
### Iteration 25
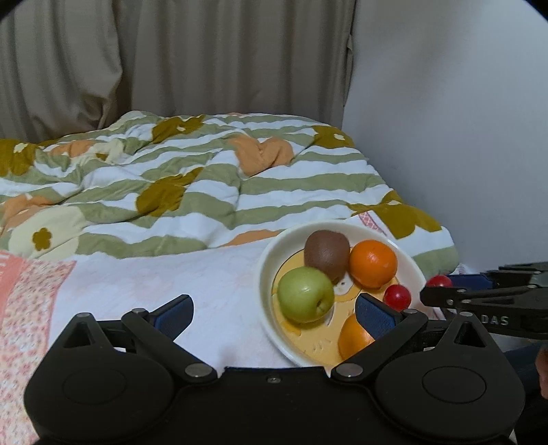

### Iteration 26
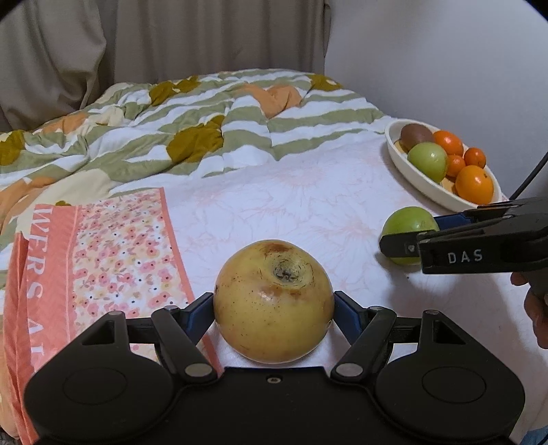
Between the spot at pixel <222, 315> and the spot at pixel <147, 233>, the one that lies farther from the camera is the spot at pixel <147, 233>.
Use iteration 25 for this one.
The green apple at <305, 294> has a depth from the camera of 22 cm.
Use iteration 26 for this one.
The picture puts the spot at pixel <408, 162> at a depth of 27 cm.
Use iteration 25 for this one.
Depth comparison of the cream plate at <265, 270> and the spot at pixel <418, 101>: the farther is the spot at pixel <418, 101>.
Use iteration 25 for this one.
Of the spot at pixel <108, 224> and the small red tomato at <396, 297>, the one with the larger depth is the spot at pixel <108, 224>.
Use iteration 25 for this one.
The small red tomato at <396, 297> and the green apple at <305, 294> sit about 11 cm from each other.
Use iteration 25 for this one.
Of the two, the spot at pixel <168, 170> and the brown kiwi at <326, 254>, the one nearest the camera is the brown kiwi at <326, 254>.
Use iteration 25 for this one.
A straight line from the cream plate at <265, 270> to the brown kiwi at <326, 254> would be 7 cm long.
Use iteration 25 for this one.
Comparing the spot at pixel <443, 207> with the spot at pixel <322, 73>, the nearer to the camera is the spot at pixel <443, 207>.
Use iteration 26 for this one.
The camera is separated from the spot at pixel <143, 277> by 19 cm.
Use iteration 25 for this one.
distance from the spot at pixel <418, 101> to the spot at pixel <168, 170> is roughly 88 cm
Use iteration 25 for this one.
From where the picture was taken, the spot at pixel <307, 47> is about 101 cm away.
